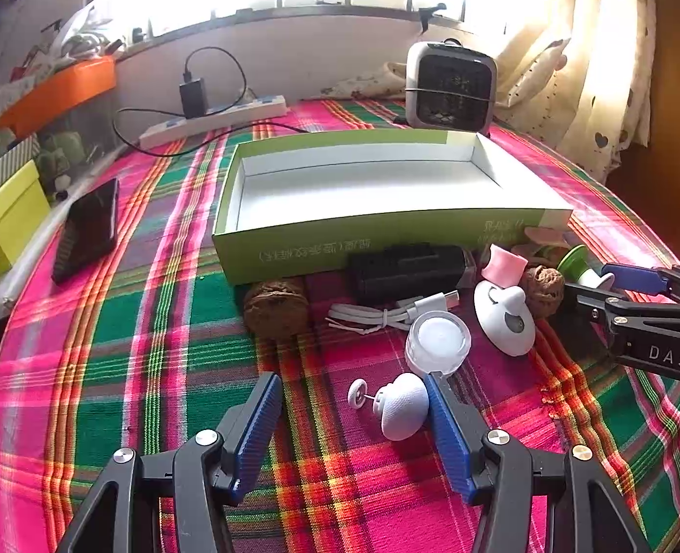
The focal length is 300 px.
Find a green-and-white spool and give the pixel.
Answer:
(580, 268)

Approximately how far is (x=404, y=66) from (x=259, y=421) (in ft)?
2.163

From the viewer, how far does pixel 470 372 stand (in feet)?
0.406

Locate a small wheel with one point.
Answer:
[357,394]

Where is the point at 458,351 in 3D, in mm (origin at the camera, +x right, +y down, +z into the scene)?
(49, 31, 115)

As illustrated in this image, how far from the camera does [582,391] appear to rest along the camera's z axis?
0.109 m

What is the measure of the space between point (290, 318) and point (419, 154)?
22.8 centimetres

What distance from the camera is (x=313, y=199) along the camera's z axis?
225 millimetres

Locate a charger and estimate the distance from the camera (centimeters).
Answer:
(193, 98), 38.7 centimeters

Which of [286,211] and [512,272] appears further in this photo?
[286,211]

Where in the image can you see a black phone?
(87, 229)

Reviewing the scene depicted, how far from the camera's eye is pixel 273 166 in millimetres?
259

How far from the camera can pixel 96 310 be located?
6.05 inches

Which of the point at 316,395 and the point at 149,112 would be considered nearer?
the point at 316,395

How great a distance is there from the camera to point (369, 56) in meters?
0.516

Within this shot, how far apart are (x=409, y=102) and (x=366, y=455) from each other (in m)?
0.389

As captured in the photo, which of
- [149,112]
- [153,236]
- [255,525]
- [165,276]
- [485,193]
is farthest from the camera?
[149,112]

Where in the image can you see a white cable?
(392, 314)

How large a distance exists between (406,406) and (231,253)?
0.356 feet

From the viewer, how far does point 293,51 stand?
486 mm

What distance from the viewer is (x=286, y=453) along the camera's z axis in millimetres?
101

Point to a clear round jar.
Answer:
[438,341]

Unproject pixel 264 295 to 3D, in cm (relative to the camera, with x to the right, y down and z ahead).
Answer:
(-3.3, 0.8, 12.9)
